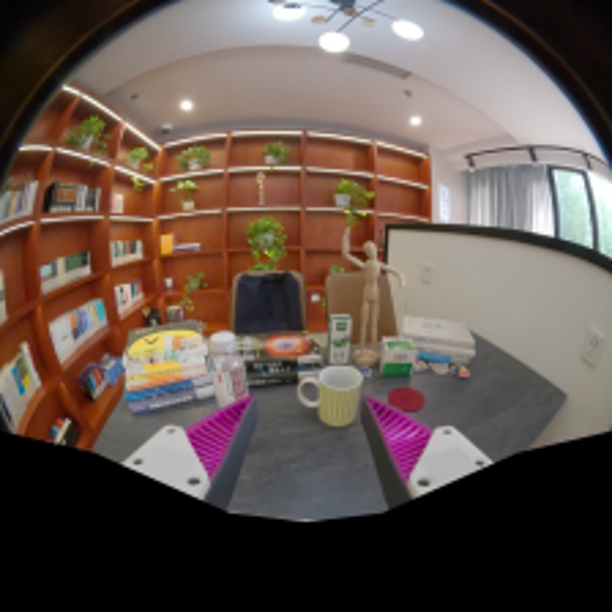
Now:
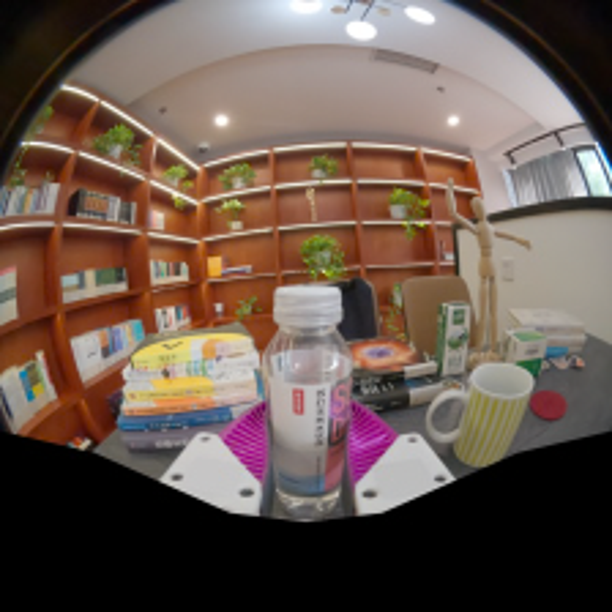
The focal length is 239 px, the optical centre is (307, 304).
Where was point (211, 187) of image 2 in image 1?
[169, 167]
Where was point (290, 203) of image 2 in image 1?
[241, 185]
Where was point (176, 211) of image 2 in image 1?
[134, 192]
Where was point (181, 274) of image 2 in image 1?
[136, 252]
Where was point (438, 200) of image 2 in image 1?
[384, 192]
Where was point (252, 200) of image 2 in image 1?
[206, 181]
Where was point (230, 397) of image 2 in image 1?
[192, 373]
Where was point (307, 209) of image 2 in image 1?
[256, 192]
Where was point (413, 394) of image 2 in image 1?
[301, 375]
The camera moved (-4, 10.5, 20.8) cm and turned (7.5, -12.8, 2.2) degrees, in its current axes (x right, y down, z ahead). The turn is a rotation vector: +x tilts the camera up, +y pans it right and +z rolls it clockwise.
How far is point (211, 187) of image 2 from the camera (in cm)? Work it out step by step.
Match in image 1: (169, 167)
Lens distortion: too large to triangulate
Depth by eye ≈ 235.4 cm
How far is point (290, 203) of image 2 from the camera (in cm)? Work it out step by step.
Match in image 1: (241, 185)
Lens distortion: too large to triangulate
Depth by eye ≈ 232.1 cm
